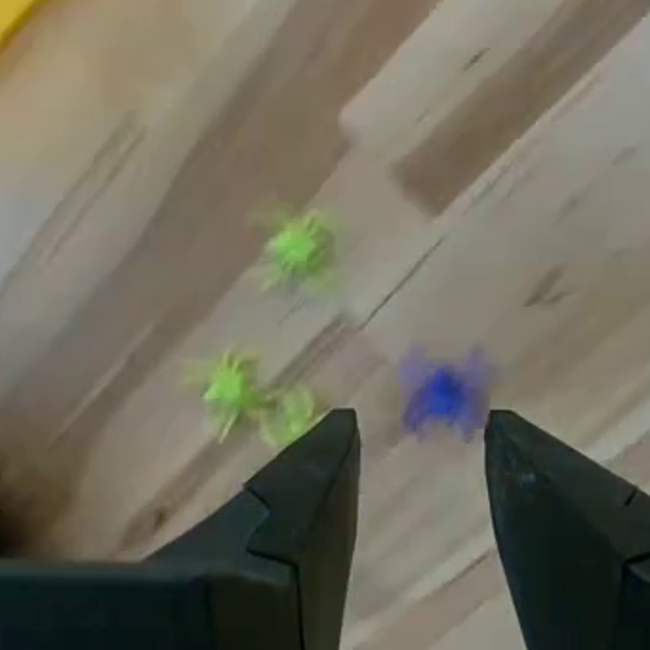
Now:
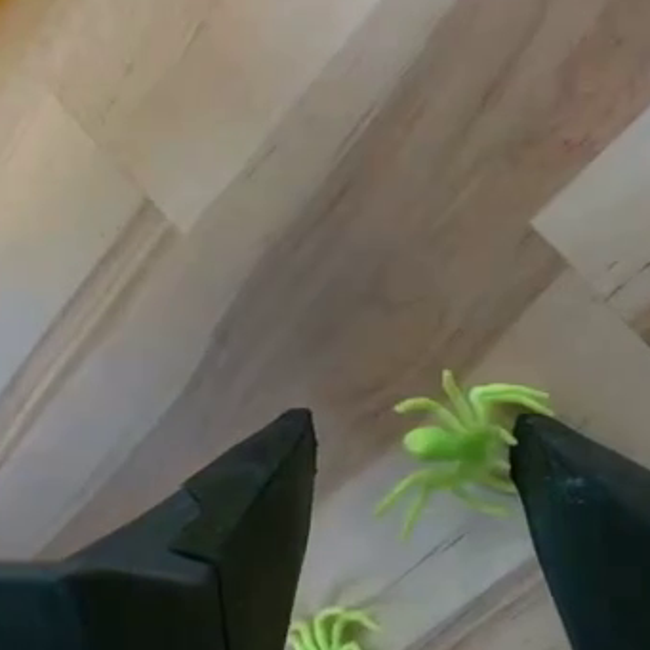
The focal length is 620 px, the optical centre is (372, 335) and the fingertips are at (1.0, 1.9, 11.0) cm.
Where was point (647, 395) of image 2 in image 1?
[394, 214]
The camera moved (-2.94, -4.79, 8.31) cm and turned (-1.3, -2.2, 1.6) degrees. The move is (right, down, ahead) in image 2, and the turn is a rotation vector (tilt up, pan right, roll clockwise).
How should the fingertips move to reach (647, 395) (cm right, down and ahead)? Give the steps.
Match in image 1: (394, 214)
Lens distortion: small
With the camera's turn undone = (394, 214) rotated by (1.3, 2.2, -1.6) degrees = (414, 198)
Disparity in x = 414 - 647 = -233 px
Pixels from centre = 414 - 372 = 42 px
Depth = (focal length * move right - pixels from centre * move ahead) / disparity = (620 * (-2.94) - 42 * 8.31) / (-233) = (-1822.8 - 349.02) / (-233) = -2171.82 / (-233) = 9.3 cm
Right of the camera = (x - centre x) * depth / focal length = (647 - 372) * 9.3 / 620 = 4.1 cm
Down from the camera = (y - centre y) * depth / focal length = (395 - 335) * 9.3 / 620 = 0.9 cm
Offset = (right, down, depth) - fingertips = (4.1, 0.9, 9.3) - (1.0, 1.9, 11.0) = (3.1, -1.0, -1.7) cm
Would closing now pinch that exact spot? maybe
